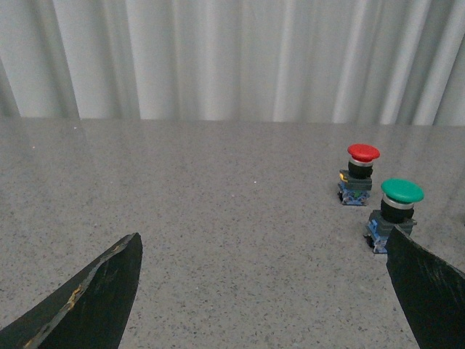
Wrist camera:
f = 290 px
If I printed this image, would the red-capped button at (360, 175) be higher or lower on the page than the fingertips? higher
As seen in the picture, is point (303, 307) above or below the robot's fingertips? below
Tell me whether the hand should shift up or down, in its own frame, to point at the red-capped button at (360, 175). down
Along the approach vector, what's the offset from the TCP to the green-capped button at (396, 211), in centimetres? approximately 15.1 centimetres
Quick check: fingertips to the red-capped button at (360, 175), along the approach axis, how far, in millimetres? approximately 242 millimetres
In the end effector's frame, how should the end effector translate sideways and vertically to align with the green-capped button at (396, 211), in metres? right: 0.153 metres, down: 0.100 metres
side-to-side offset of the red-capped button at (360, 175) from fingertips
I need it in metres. right: 0.154 metres
